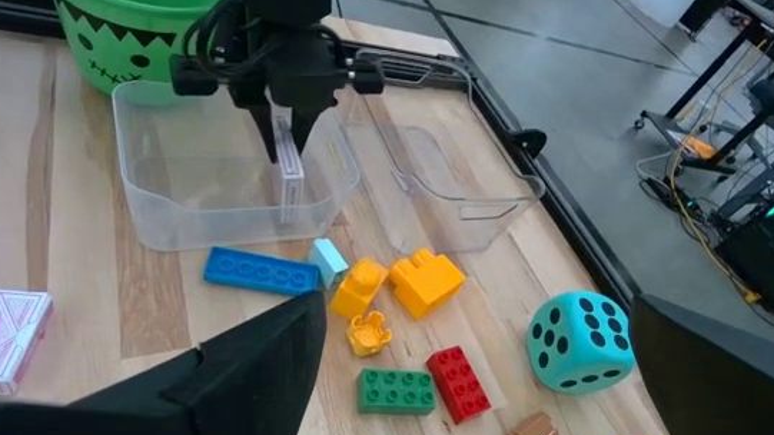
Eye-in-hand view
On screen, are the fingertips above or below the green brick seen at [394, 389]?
In the picture, the fingertips are above the green brick seen at [394, 389].

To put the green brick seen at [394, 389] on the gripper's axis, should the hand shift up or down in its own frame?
In the tool frame, the vertical direction toward the green brick seen at [394, 389] is down.

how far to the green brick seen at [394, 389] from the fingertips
The fingertips are 0.311 metres from the green brick seen at [394, 389].

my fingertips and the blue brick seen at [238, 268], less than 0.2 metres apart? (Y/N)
N

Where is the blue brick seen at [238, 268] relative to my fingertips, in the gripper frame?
The hand-frame displacement from the fingertips to the blue brick seen at [238, 268] is 0.188 metres to the left, 0.120 metres down and 0.282 metres forward.

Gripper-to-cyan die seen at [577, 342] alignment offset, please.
Translate 0.125 metres to the right and 0.200 metres down.

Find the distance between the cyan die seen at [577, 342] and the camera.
I'd say 0.445 metres.

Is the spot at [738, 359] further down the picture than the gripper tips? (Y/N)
Y.

